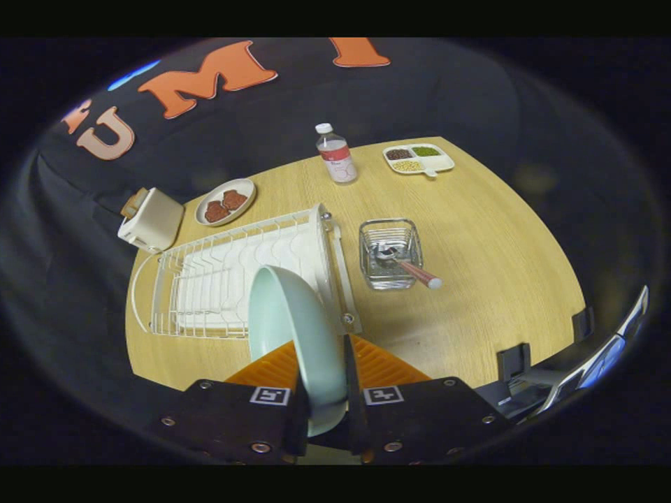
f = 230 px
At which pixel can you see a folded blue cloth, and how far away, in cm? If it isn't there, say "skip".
skip
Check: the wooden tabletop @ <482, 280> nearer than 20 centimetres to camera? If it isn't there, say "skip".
no
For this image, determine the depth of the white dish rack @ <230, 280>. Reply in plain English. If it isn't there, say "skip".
Close to 43.6 centimetres.
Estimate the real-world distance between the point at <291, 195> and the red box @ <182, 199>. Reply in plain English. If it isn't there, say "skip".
skip
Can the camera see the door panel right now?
no
